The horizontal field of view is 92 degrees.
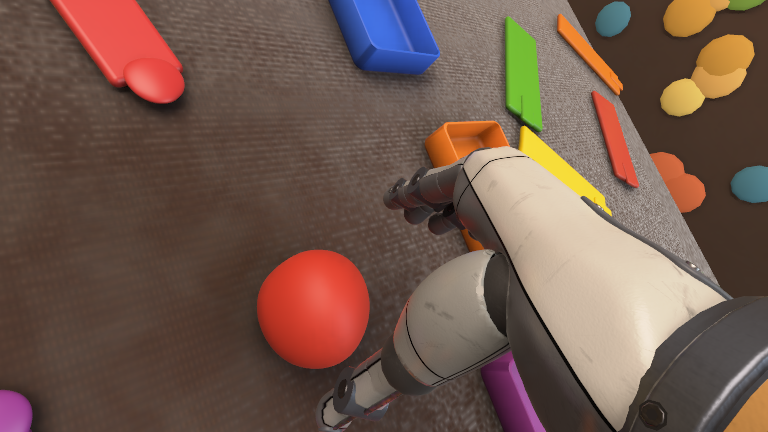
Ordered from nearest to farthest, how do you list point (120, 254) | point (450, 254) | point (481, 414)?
1. point (120, 254)
2. point (481, 414)
3. point (450, 254)

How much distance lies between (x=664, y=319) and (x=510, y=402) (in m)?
0.28

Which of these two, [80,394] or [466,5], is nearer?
[80,394]

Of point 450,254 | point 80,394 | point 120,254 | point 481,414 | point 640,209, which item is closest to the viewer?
point 80,394

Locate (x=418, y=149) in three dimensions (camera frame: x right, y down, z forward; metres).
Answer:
(0.036, -0.069, 0.385)

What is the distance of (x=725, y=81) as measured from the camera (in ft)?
3.04

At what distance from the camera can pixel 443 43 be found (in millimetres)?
489

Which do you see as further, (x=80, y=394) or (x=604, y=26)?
(x=604, y=26)

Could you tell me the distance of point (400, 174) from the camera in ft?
1.17

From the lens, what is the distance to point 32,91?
0.21 m

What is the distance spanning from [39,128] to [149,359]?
144 millimetres

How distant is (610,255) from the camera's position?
76mm

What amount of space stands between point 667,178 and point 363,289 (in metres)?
1.17

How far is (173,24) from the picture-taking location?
0.28 meters

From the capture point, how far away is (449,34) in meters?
0.51

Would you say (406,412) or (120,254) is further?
(406,412)

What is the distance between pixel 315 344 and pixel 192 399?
0.08 meters

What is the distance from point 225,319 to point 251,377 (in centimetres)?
3.8

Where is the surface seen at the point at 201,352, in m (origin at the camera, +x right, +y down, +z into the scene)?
(-0.105, 0.079, 0.214)

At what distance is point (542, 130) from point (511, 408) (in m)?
0.41

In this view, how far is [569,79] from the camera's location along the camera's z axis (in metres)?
0.70

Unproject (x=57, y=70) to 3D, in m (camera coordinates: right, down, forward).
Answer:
(-0.197, -0.088, 0.224)

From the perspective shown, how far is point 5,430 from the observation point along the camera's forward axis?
0.15 metres
